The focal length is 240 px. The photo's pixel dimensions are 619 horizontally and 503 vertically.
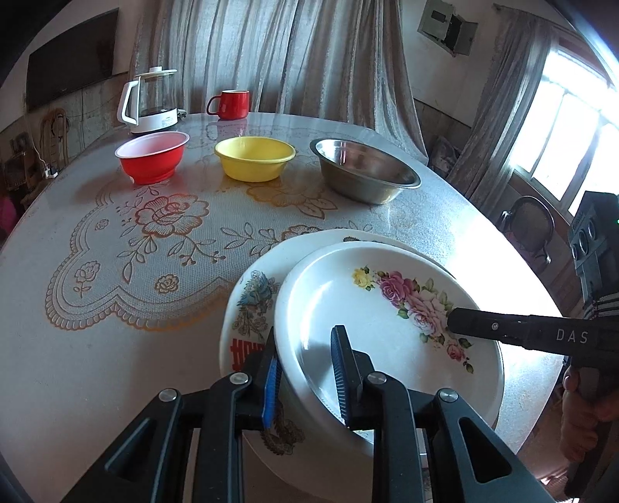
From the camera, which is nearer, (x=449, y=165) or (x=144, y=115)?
(x=144, y=115)

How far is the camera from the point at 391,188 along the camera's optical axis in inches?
10.95

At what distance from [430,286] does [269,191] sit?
0.23 meters

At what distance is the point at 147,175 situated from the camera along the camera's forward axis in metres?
0.25

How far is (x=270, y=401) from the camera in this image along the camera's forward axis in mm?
73

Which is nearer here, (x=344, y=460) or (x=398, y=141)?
(x=344, y=460)

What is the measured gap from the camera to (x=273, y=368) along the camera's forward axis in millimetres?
88

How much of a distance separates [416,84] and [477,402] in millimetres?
2674

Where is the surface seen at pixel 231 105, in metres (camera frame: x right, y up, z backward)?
(-0.211, 0.455, -0.514)

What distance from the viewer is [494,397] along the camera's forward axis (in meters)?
0.10

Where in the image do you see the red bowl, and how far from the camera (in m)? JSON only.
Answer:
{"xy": [152, 157], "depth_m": 0.227}

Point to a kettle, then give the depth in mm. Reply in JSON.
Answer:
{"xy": [151, 101], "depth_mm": 1106}

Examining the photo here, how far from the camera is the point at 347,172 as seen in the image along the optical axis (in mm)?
269

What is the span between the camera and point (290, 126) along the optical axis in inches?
22.34

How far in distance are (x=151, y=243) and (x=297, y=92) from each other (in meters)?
1.81

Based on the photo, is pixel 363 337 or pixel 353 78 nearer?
pixel 363 337

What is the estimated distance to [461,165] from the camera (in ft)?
6.14

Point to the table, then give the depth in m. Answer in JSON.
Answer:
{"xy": [116, 348], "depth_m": 0.122}

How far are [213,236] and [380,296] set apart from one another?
16.3 centimetres

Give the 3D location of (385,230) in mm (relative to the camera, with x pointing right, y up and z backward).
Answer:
(98, 51, -289)
